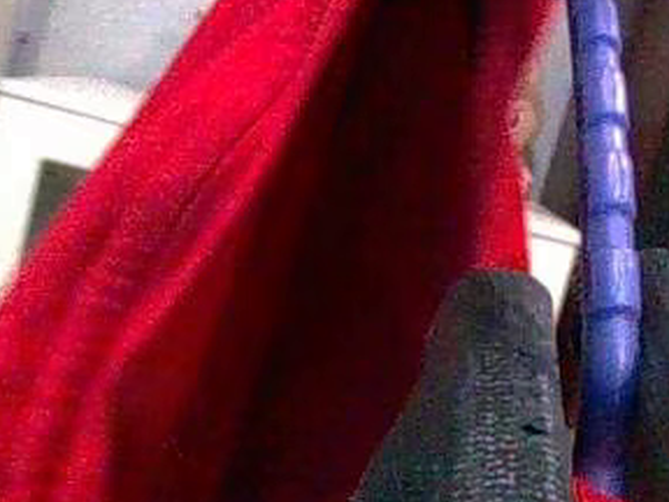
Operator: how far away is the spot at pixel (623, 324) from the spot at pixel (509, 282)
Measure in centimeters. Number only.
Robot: 1.1
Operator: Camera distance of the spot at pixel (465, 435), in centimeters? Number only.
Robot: 6.5
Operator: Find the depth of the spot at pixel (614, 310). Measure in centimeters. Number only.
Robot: 8.0
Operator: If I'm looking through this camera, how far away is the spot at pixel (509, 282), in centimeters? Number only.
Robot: 8.4
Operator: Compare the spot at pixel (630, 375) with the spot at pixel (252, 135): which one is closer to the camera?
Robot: spot at pixel (630, 375)
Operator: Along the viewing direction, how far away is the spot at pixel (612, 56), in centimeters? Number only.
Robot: 10.3
